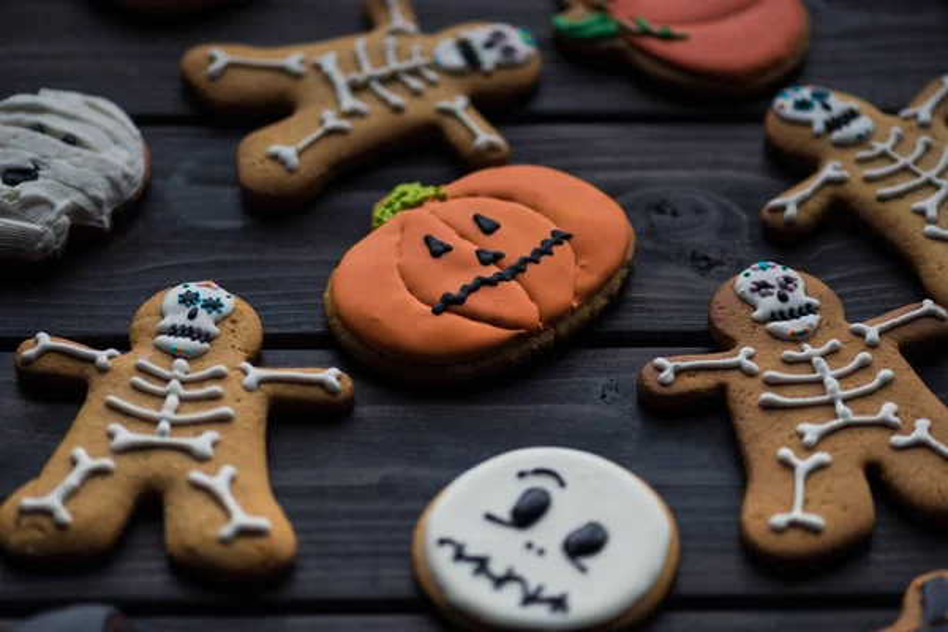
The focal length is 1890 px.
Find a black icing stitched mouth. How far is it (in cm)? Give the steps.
Pixel: (503, 274)
Edges: (432, 312), (571, 236)
Apparent size = √((571 − 432)² + (312 − 236)²) = 158 px
Real size ≈ 4.0 cm
Distance from the camera = focal length × real size / apparent size = 1890 × 4.0 / 158 = 47.8 cm
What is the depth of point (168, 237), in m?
0.506
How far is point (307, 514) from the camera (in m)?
0.448
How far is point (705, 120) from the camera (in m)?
0.539
